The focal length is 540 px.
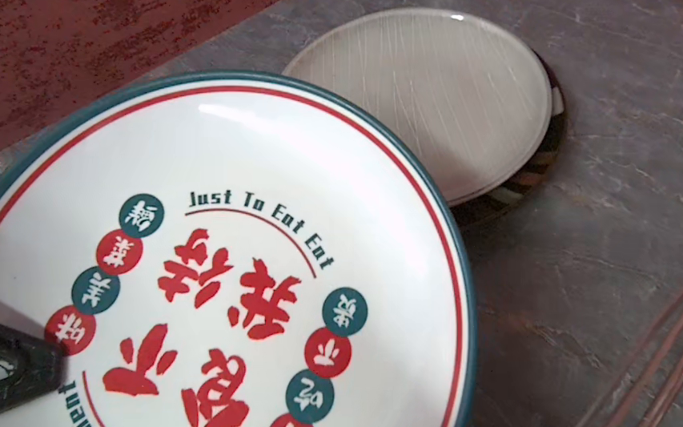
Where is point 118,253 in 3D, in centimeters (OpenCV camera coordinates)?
(-9.1, 1.5, 22.8)

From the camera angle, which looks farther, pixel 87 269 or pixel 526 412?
pixel 526 412

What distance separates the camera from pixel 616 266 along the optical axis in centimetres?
32.1

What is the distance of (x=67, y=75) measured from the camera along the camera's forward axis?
533 mm

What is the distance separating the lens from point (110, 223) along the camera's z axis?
0.755 feet

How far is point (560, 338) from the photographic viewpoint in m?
0.301

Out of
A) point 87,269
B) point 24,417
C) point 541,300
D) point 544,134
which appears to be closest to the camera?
point 24,417

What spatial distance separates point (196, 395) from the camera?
0.687ft

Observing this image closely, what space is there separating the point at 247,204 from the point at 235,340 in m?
0.053

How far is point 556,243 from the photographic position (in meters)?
0.338

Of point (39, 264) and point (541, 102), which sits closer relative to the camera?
point (39, 264)

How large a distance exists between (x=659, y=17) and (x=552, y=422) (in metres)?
0.359

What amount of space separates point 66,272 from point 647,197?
33.8cm

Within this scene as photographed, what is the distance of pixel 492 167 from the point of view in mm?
352

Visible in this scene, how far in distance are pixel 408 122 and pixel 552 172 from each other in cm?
10.8

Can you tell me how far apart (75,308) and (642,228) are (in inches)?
12.52

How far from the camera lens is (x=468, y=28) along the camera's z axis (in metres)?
0.429

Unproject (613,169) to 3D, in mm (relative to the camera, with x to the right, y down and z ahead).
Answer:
(190, -29, 364)

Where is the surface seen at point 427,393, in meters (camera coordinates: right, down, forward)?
(0.032, 0.061, 0.199)

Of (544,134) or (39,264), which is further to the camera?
(544,134)

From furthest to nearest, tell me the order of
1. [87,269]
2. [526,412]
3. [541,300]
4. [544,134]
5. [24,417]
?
1. [544,134]
2. [541,300]
3. [526,412]
4. [87,269]
5. [24,417]

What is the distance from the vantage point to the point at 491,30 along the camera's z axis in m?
0.419
